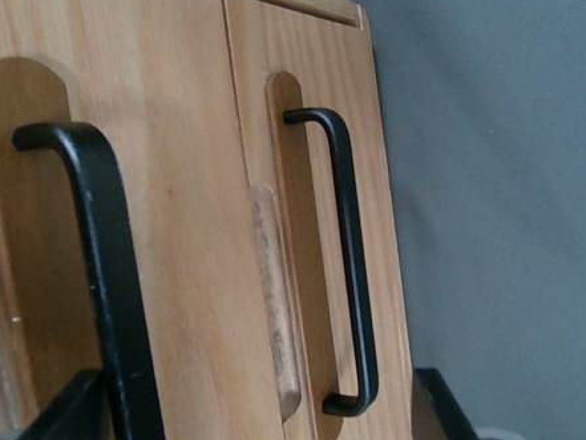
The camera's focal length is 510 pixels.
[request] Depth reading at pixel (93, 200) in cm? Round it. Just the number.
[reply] 13
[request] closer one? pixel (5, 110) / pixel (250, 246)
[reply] pixel (5, 110)
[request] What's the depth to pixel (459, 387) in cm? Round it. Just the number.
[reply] 39
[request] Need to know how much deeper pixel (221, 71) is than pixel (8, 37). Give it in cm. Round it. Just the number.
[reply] 8
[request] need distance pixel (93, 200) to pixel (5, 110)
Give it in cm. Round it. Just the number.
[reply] 5
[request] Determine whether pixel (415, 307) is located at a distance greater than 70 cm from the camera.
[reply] No
